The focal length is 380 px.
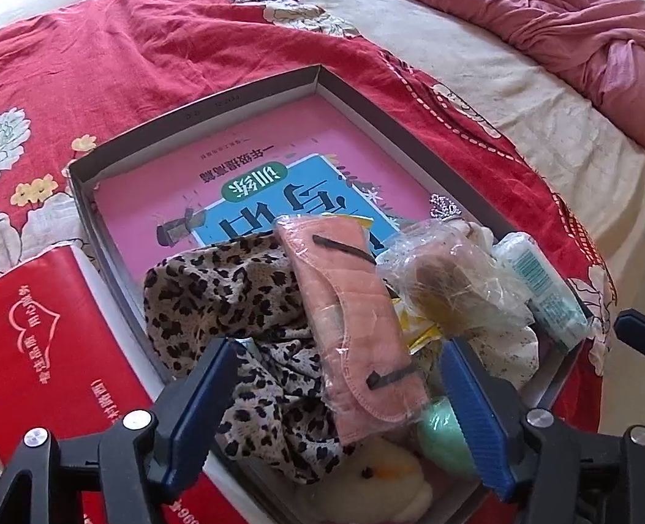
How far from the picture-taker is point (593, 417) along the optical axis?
215 millimetres

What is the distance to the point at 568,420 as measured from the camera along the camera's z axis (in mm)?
205

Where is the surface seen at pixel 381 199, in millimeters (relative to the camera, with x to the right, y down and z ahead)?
(42, -45, 267)

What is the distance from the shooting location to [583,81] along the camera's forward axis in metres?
0.45

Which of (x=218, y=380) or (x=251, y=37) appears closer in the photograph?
(x=218, y=380)

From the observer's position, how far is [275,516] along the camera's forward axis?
141mm

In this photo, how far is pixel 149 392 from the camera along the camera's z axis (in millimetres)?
112

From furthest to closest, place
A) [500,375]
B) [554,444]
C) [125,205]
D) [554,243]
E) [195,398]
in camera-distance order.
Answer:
1. [554,243]
2. [125,205]
3. [500,375]
4. [195,398]
5. [554,444]

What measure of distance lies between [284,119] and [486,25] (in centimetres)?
45.7

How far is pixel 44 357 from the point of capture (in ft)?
0.33

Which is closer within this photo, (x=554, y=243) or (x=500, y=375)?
(x=500, y=375)

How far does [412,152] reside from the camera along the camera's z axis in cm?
27.3

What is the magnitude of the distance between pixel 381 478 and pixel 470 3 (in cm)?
65.4

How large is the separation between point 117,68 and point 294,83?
7.52 inches

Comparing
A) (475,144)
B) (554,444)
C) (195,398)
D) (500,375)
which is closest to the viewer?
(554,444)

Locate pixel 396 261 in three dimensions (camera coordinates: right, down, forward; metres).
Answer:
(0.032, 0.000, 0.161)

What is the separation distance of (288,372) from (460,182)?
0.19 metres

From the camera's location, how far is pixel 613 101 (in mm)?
427

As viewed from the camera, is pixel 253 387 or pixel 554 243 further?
pixel 554 243

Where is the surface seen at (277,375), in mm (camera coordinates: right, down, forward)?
(-18, 46, 146)

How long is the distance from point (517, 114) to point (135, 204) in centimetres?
40.4

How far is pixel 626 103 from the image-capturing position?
1.355ft

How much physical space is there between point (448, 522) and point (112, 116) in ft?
1.23
